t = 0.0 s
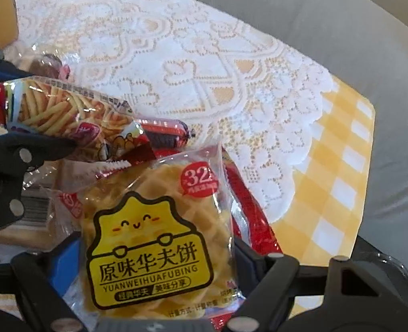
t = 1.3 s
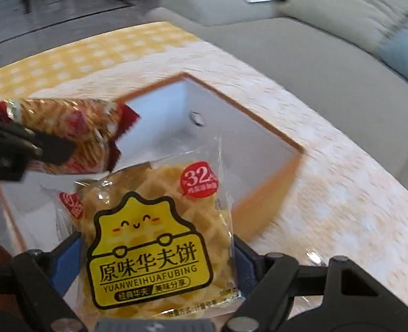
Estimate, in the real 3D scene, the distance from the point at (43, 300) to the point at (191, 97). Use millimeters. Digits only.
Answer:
415
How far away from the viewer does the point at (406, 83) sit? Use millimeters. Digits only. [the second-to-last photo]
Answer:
452
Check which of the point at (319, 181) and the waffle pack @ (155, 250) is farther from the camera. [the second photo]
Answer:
point at (319, 181)
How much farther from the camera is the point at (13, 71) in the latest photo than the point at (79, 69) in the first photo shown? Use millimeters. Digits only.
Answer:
376
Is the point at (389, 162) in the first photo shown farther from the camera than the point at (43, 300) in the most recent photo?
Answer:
yes
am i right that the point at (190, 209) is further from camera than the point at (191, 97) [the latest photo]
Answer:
no
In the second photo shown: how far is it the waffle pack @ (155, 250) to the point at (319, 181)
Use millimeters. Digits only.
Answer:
396
